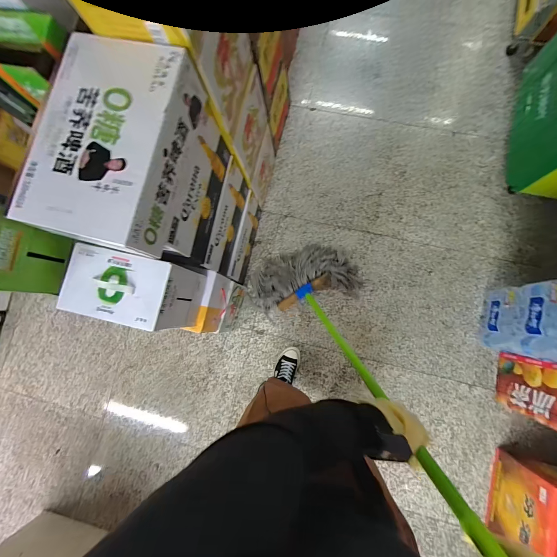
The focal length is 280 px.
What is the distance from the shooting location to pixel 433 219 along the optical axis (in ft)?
4.355

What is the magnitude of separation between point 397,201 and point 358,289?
18.61 inches

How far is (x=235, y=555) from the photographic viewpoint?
230 millimetres

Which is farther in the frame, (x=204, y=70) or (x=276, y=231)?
(x=276, y=231)

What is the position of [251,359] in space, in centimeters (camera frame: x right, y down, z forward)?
(-12.6, 38.3, 132.4)

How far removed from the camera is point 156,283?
0.682 m

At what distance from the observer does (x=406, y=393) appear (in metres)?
1.230

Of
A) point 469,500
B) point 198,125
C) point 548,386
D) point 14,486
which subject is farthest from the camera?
point 14,486

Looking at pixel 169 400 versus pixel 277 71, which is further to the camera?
pixel 169 400

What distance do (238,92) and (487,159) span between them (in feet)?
3.965

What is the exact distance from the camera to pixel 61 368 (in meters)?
1.379

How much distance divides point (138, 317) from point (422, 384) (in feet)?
3.891

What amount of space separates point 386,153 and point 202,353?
52.51 inches

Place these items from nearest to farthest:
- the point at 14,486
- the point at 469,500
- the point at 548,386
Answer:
the point at 548,386, the point at 469,500, the point at 14,486

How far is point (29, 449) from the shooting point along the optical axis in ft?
4.367

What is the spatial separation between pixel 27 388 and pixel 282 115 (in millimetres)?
1810

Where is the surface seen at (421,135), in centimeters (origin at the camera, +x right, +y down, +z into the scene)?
(71.1, -70.4, 139.5)

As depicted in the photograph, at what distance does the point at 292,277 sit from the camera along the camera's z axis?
132.3 centimetres

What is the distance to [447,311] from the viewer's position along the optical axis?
1263 millimetres

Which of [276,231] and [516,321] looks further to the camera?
[276,231]

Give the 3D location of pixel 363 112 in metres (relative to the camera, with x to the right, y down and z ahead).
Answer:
(0.438, -0.845, 1.454)

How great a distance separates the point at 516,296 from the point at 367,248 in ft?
1.959

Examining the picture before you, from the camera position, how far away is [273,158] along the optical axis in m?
1.387
